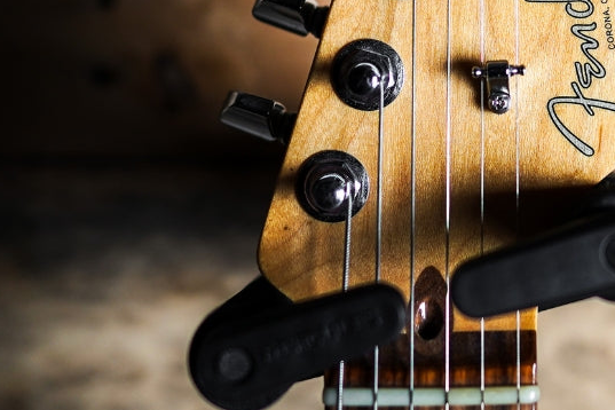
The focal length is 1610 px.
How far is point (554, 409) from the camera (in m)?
0.409
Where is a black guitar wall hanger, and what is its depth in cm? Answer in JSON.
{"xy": [478, 288], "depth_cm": 29.9}
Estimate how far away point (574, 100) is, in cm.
33.2
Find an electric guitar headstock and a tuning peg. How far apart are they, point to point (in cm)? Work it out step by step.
Electric guitar headstock: pixel (473, 8), depth ~ 33.2 cm
Tuning peg: pixel (290, 10), depth ~ 33.3 cm
Difference in the image plane ~ 3.8 cm
Depth difference = 33.3 - 33.2 = 0.1 cm
Total distance = sqrt(difference in the image plane**2 + depth difference**2) = sqrt(3.8**2 + 0.1**2) = 3.8 cm
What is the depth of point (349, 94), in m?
0.327
